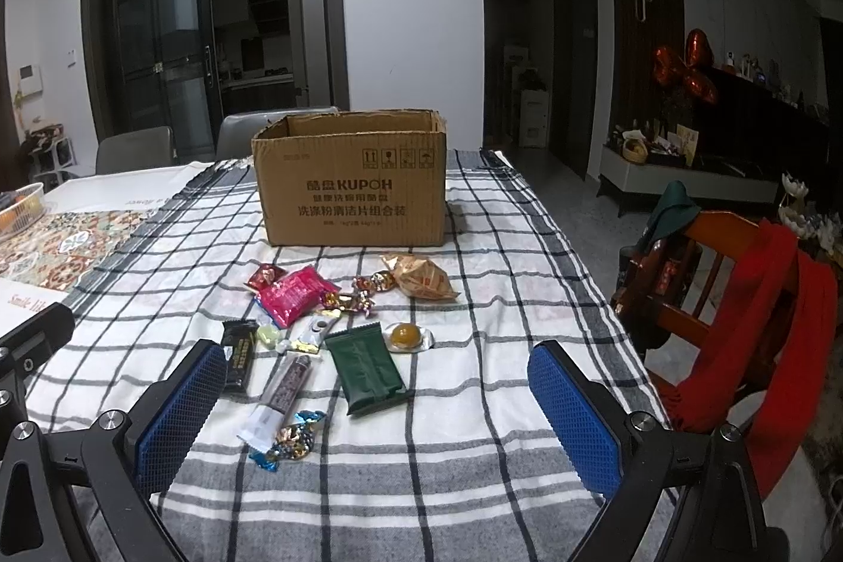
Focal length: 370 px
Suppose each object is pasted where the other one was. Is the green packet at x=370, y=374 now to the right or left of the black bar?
left
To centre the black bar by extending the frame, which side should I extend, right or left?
left
